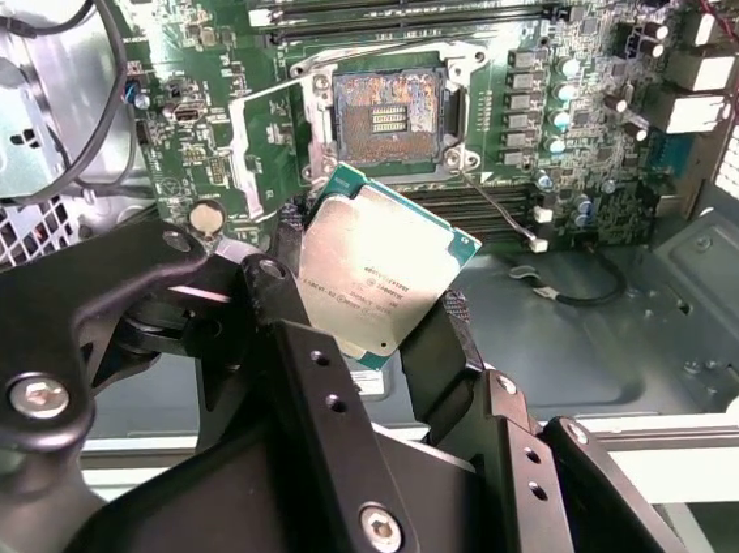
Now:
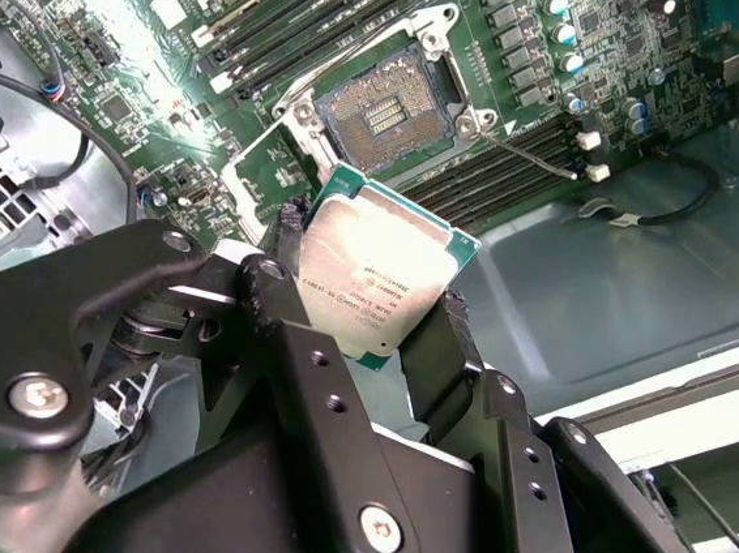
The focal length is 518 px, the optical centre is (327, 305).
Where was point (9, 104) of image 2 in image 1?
out of view
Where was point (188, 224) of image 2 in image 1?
[160, 139]
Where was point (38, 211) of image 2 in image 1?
[0, 55]
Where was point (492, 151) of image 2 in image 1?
[463, 191]
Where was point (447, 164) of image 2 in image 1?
[421, 186]
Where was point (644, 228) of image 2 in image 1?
[557, 304]
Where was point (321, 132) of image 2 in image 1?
[328, 108]
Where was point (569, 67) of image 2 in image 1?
[552, 148]
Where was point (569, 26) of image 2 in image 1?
[565, 115]
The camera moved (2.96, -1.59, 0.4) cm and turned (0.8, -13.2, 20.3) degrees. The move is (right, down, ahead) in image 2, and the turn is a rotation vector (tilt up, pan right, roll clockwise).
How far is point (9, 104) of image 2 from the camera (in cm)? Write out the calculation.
In image 1: out of view, so can't triangulate
Depth ≈ 28.2 cm
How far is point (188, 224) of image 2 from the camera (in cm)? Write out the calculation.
In image 1: (160, 139)
Lens distortion: small
Corrected for the turn = (160, 139) rotated by (-0.8, 13.2, -20.3) degrees = (240, 200)
Disparity in x = 240 - 188 = 52 px
Pixels from centre = 240 - 327 = -87 px
Depth = (focal length × move right - pixels from centre × move ahead) / disparity = (518 × 2.96 - (-87) × 0.4) / 52 = (1533.28 - (-34.8)) / 52 = 1568.08 / 52 = 30.2 cm
